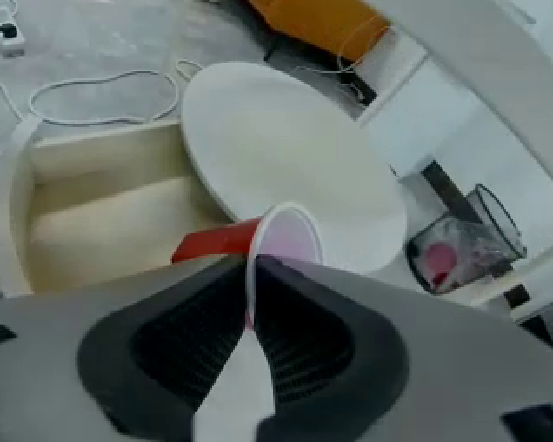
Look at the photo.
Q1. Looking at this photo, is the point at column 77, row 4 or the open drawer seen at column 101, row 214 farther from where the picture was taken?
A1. point at column 77, row 4

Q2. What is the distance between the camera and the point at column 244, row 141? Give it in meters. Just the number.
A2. 0.358

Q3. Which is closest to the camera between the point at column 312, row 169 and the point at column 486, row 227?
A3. point at column 312, row 169

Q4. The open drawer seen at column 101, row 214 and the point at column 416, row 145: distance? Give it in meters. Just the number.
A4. 0.977

